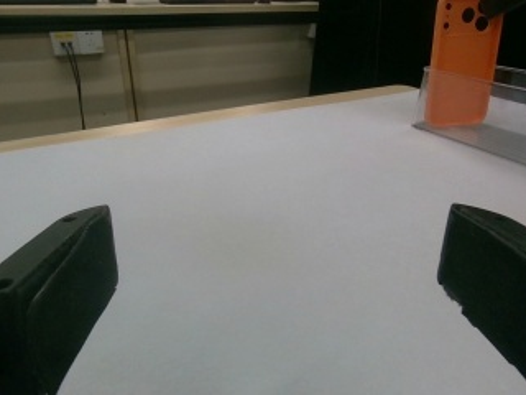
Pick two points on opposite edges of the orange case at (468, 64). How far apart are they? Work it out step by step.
Real size: about 7.3 cm
Edges: (430, 60), (494, 67)
Size in pixels = sqrt((494 - 430)^2 + (67 - 60)^2) = 64 px
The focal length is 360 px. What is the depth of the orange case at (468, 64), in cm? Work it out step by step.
Depth = focal length * real size / size in pixels = 360 * 7.3 / 64 = 41.1 cm
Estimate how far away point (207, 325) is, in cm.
18.6
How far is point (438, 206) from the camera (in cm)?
29.1
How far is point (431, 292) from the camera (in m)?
0.21
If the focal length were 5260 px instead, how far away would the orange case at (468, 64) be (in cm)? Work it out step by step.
Depth = focal length * real size / size in pixels = 5260 * 7.3 / 64 = 600.0 cm
